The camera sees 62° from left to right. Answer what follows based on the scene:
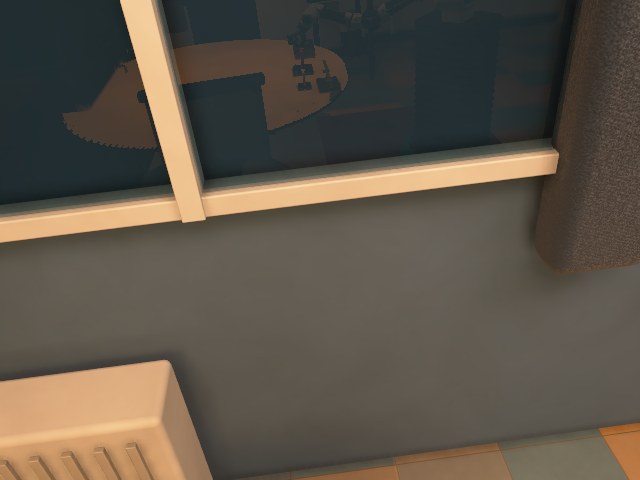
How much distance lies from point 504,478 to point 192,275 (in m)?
1.229

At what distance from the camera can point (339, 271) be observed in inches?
53.38

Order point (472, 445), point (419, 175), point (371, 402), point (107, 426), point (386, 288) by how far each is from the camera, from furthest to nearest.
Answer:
point (472, 445) > point (371, 402) > point (386, 288) > point (107, 426) > point (419, 175)

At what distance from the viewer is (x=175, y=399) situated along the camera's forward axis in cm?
136.1

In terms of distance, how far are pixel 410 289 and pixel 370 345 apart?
8.71 inches

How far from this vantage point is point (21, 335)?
137.4cm

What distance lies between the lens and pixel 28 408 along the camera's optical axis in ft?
4.160

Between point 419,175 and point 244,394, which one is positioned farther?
point 244,394

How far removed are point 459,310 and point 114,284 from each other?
905 mm

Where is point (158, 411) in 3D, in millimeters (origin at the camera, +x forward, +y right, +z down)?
(1235, -372, 395)

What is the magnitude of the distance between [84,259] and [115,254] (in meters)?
0.074

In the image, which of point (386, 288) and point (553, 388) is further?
point (553, 388)

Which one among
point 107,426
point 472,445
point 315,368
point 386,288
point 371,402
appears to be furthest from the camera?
point 472,445

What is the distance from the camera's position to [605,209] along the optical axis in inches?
44.78

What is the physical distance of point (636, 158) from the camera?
107.2cm

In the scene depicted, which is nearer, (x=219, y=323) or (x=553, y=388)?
(x=219, y=323)

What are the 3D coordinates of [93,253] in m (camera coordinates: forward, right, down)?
(1.253, -0.529, 0.032)

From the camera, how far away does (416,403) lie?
169.2cm

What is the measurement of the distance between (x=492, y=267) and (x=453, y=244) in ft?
0.466

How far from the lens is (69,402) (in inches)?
50.09

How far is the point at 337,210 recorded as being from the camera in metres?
1.251

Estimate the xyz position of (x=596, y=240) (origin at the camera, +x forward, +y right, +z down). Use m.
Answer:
(1.184, 0.610, 0.001)

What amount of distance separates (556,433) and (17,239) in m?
1.766
